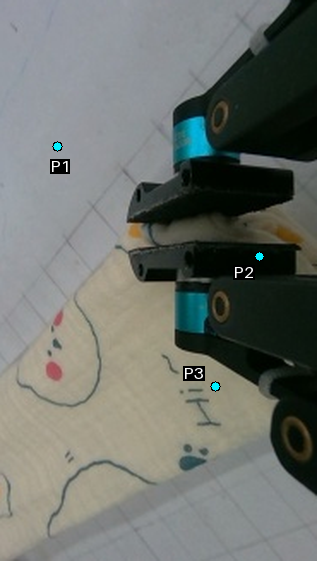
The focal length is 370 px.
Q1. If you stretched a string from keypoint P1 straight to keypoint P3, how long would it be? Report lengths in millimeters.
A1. 106 mm

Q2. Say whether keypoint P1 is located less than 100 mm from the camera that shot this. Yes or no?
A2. no

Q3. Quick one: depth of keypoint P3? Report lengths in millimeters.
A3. 106 mm

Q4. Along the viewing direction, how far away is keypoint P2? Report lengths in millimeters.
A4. 76 mm

